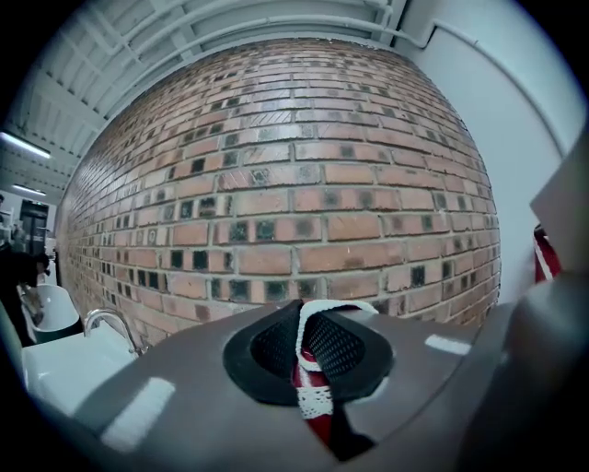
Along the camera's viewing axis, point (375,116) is 30.2 cm out.
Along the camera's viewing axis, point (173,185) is 29.4 cm out.
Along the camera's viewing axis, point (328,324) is 8.1 cm out.
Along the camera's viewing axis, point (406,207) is 27.3 cm out.
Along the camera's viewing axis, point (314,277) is 26.4 cm out.
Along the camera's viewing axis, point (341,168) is 28.5 cm out.
